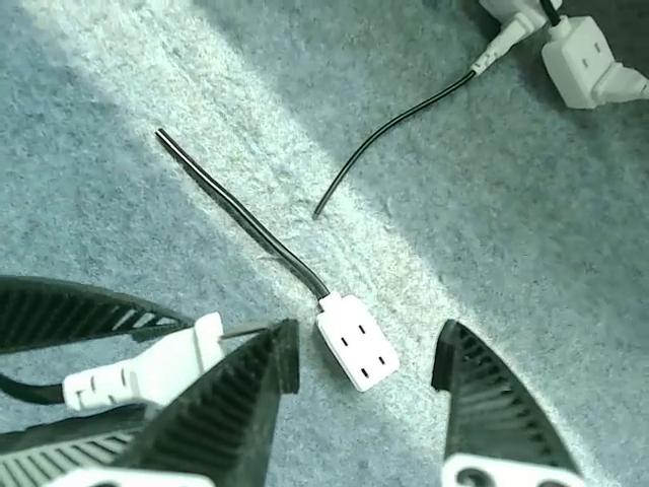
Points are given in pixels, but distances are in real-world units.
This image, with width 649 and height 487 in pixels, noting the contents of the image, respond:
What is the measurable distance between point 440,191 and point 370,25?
10.2cm

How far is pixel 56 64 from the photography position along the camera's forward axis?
23.4 cm

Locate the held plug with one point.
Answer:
[142, 370]

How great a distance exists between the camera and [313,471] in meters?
0.28

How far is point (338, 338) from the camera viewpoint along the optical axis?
0.25 m

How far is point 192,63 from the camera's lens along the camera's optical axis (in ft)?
0.81

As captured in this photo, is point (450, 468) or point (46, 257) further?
point (46, 257)

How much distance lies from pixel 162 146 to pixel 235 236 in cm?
6.1

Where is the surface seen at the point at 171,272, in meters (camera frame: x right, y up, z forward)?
(-0.090, -0.015, 0.252)

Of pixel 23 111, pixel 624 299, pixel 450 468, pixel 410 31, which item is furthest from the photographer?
pixel 624 299

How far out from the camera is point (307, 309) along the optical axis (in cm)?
26.5

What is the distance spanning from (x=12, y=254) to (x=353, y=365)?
190 mm

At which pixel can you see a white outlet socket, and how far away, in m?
[356, 347], 0.253 m

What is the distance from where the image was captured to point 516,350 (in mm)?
292

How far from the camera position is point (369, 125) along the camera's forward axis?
26.4 cm

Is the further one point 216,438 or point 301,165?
point 301,165

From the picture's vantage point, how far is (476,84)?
0.892 ft

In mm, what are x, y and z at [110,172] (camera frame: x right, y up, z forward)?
(-120, 38, 243)

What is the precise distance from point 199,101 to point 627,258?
0.921 ft
